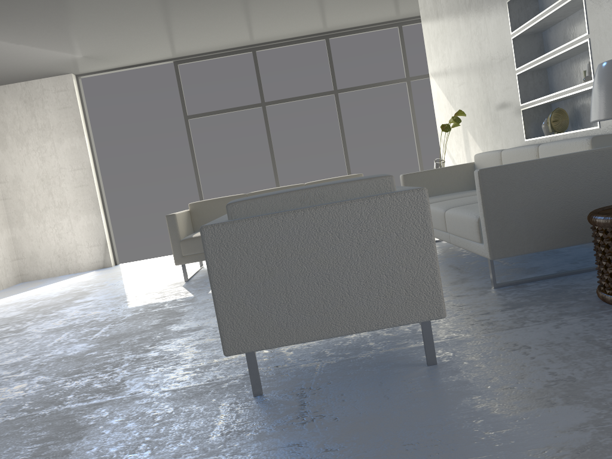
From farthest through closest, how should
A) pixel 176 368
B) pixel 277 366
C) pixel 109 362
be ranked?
pixel 109 362 > pixel 176 368 > pixel 277 366

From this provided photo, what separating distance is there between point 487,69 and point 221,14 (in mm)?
2770

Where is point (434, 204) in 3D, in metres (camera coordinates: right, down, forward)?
(0.87, -0.17, 3.56)

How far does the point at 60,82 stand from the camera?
6679 millimetres

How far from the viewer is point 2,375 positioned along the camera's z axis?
8.49 feet

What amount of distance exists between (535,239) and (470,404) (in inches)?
52.4

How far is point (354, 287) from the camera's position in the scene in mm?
1728

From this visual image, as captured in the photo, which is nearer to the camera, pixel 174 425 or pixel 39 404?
pixel 174 425

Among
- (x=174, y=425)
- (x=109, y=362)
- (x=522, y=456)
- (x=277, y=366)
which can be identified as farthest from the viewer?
(x=109, y=362)

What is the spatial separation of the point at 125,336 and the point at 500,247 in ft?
6.71

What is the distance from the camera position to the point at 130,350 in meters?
2.63

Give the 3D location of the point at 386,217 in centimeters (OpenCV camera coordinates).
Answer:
(26, -4, 171)

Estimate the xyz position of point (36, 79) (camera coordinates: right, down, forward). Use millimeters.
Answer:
(-3396, -1884, 6671)

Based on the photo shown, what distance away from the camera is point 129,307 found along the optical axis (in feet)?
12.5

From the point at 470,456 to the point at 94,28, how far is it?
5323 millimetres

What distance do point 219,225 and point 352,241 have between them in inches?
16.9

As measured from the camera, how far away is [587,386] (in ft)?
4.73

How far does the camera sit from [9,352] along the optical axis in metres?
3.03

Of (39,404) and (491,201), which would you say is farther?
(491,201)

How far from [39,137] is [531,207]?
6.22m

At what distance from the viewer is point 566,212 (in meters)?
2.52

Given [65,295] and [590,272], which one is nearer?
[590,272]

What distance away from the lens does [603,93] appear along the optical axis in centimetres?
198
